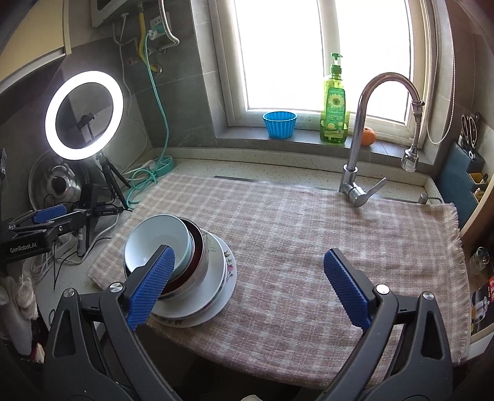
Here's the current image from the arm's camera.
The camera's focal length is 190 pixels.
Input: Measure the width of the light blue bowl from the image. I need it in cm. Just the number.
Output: 9.4
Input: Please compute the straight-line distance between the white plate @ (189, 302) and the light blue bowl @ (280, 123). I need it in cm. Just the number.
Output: 52.5
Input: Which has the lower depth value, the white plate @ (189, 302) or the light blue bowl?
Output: white plate
